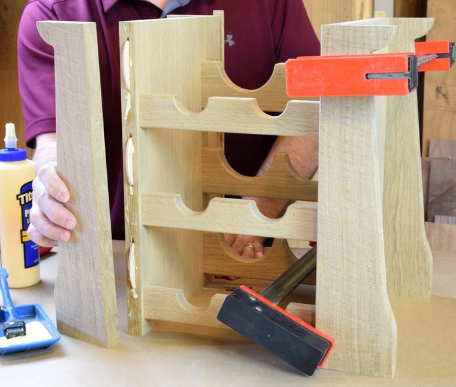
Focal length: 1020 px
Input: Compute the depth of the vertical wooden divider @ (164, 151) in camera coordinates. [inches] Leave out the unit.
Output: 50.6
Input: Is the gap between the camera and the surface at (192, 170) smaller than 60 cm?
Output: no
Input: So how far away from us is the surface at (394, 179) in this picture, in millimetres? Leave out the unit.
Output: 1383
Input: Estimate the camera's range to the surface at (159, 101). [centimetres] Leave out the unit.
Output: 120.3
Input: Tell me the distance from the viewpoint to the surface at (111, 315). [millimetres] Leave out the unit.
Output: 1217
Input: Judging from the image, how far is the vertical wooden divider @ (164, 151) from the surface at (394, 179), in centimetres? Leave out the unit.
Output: 32.2
